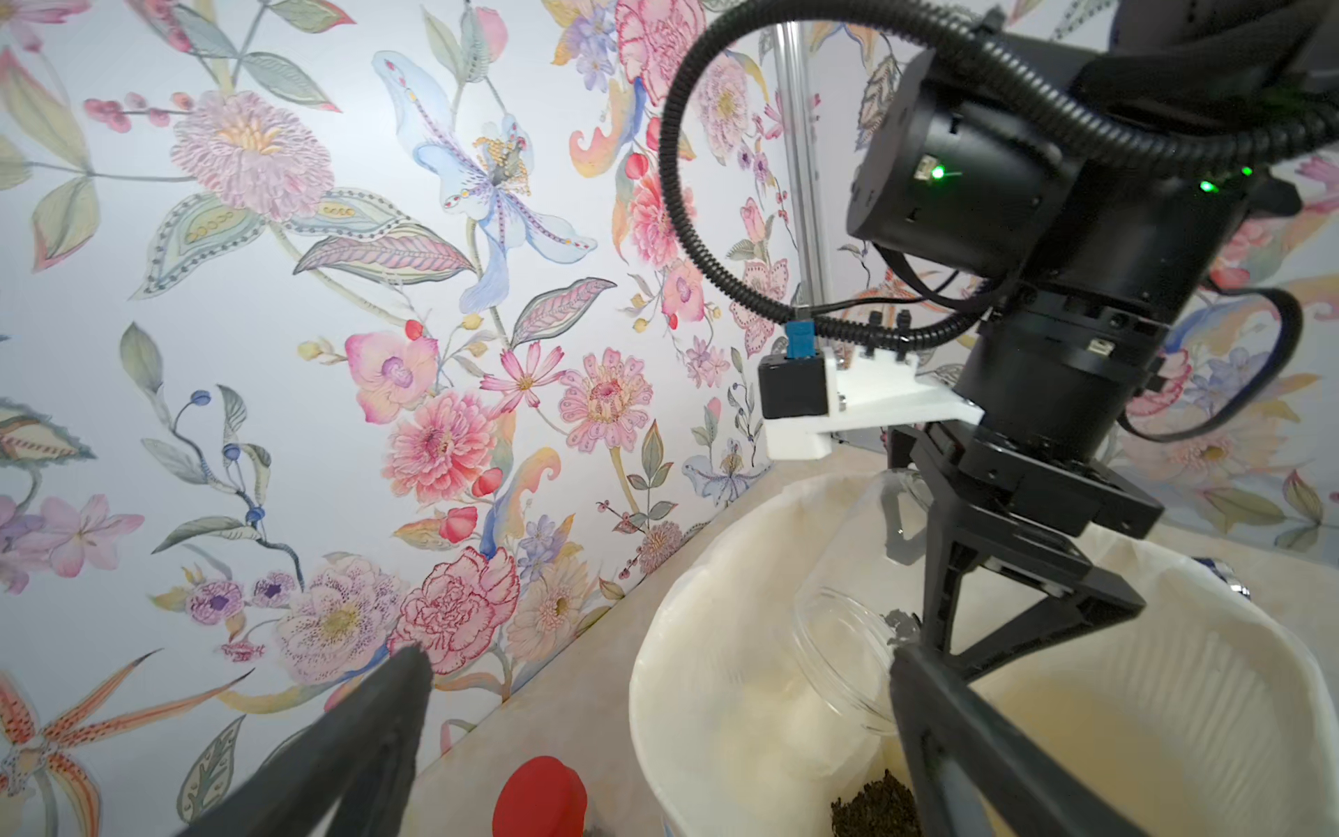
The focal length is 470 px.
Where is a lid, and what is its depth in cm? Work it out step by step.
Location: (541, 800)
Edge pixels: (498, 796), (586, 796)
Span in pixels = 586 - 498 = 88 px
True span: about 6.9 cm
Distance from the camera = focal length * true span / span in pixels = 470 * 6.9 / 88 = 36.9 cm
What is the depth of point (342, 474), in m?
0.465
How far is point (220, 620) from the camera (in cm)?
42.2
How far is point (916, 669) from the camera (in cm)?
8.9
